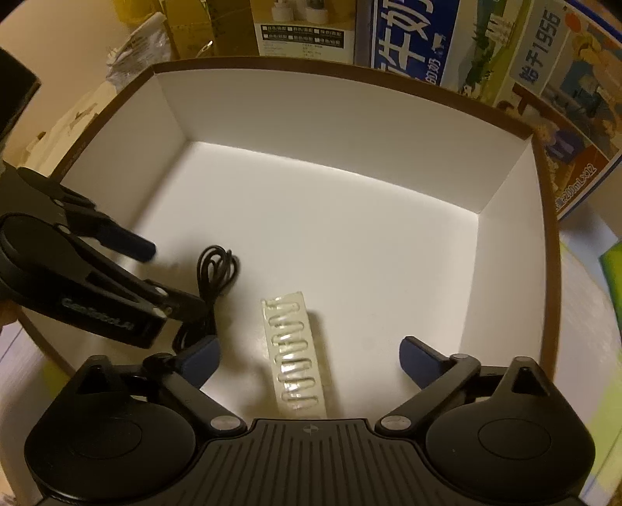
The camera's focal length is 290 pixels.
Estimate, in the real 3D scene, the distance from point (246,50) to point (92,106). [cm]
76.9 centimeters.

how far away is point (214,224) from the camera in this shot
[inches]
10.0 inches.

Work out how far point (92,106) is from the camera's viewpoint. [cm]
88.3 centimeters.

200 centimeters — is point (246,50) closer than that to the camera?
Yep.

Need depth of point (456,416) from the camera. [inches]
2.2 inches.

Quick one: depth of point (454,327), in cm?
20.8 centimeters.

